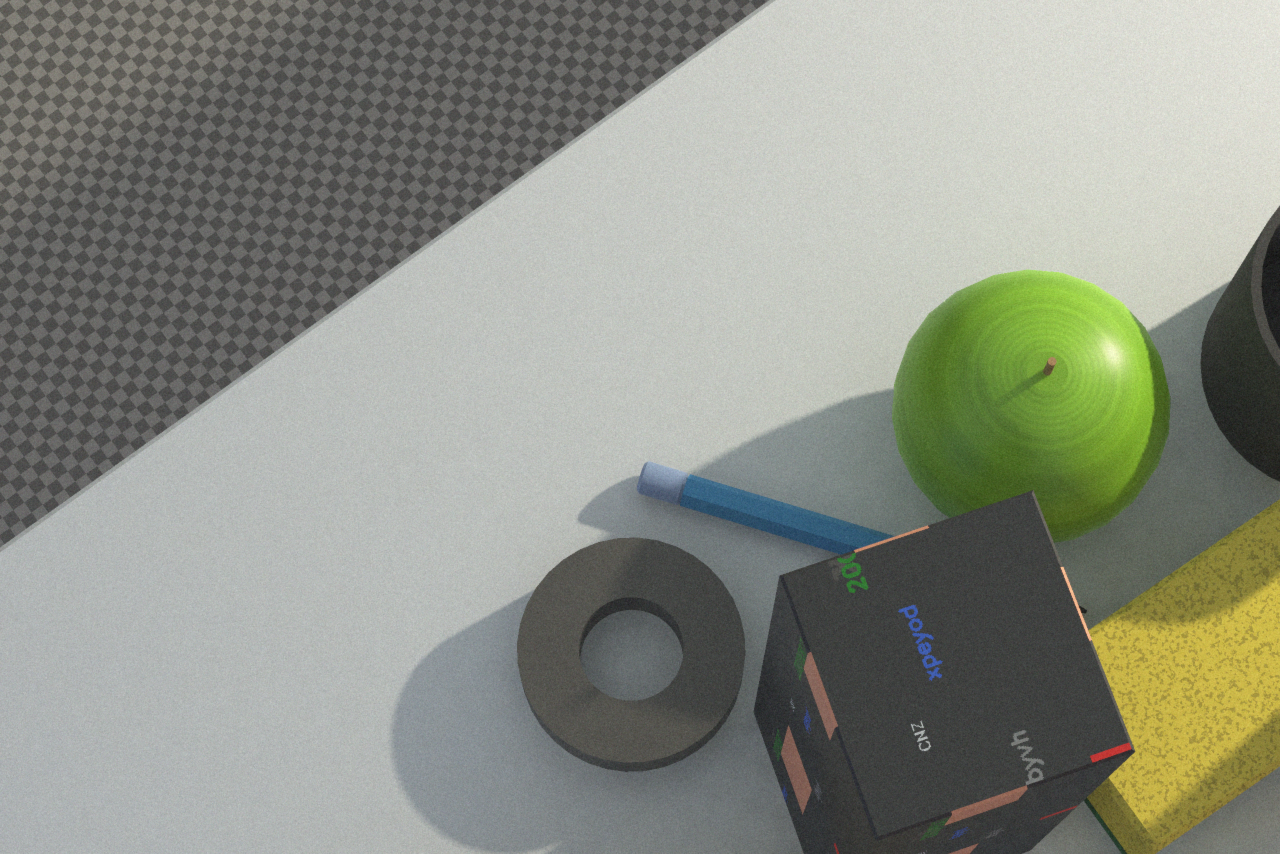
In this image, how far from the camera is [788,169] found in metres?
0.907

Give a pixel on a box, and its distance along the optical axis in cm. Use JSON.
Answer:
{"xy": [937, 691], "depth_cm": 66.2}

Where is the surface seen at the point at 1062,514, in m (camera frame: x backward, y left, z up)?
(-0.818, -0.124, -0.026)

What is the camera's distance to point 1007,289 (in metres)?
0.825

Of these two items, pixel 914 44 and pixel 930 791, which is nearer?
pixel 930 791

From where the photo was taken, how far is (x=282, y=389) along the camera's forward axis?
0.888 metres

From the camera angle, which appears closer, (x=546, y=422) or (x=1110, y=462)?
(x=1110, y=462)

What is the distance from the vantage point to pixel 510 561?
0.872 meters

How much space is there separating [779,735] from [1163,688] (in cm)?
11.6

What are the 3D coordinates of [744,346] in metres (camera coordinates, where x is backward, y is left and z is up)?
(-0.891, -0.034, 0.026)

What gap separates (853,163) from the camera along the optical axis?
90.7cm

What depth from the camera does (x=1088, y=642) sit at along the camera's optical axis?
0.664 m

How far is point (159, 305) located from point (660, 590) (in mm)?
1005

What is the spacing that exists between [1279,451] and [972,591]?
0.222 metres

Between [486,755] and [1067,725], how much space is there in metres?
0.249

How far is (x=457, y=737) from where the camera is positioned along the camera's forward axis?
85.8 cm

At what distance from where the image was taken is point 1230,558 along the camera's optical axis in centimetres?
82.9
